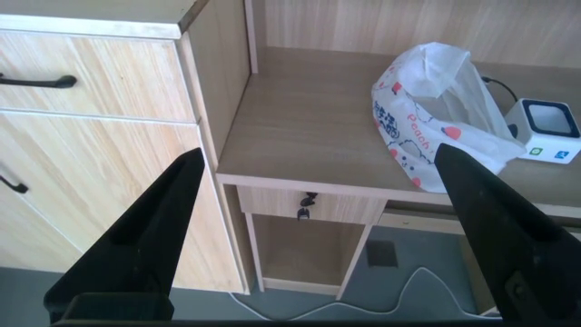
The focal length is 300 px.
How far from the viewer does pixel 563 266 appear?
72 millimetres

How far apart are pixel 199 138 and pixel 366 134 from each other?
31.1cm

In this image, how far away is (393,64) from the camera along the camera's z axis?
0.604 metres

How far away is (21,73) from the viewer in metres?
0.386

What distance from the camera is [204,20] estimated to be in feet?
1.256

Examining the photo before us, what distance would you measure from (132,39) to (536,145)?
2.108 ft

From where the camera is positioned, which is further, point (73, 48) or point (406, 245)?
point (406, 245)

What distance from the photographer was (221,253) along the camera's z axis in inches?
29.20

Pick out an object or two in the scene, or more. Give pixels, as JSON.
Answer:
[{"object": "bag", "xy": [436, 109]}]

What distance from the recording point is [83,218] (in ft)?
2.196

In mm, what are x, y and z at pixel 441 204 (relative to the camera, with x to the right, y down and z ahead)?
(276, 60, 551)

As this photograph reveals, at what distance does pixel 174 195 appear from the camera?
0.103 metres

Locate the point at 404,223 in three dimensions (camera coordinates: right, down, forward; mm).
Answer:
(222, 101, 590)

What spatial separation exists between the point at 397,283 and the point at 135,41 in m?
1.041

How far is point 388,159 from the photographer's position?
538 millimetres

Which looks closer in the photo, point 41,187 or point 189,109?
point 189,109

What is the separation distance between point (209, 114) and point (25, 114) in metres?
0.273

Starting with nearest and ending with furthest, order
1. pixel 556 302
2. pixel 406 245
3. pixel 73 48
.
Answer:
pixel 556 302 → pixel 73 48 → pixel 406 245
